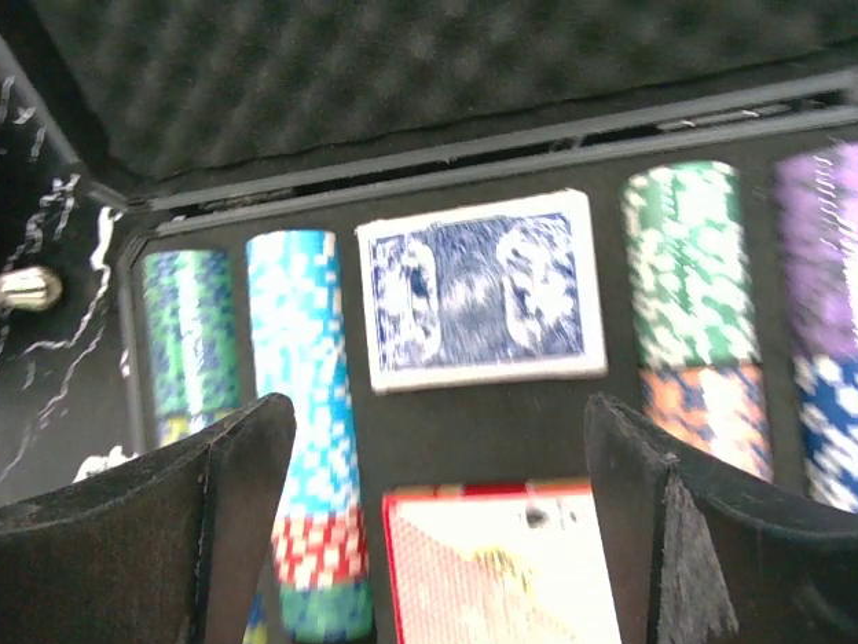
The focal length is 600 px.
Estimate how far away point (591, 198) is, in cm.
21.8
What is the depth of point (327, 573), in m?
0.232
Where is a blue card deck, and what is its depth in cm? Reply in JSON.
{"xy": [476, 271], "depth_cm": 22.4}
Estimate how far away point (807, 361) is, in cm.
19.8
